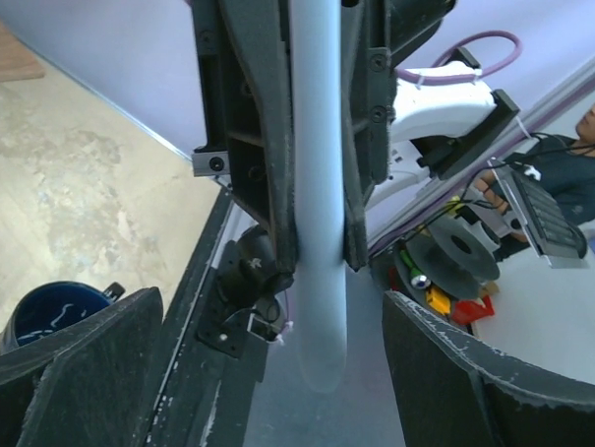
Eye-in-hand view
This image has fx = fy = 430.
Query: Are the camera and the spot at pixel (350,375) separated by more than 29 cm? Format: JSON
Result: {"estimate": true}
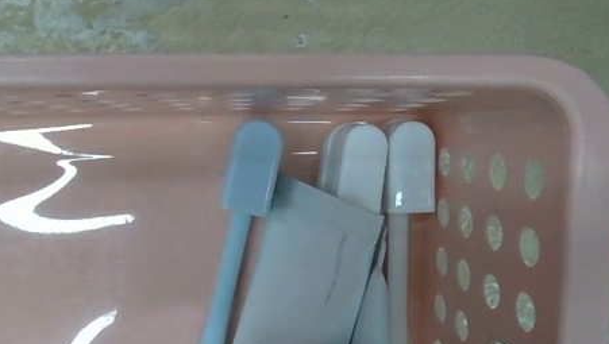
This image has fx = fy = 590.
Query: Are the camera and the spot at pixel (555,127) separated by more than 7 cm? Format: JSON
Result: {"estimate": true}
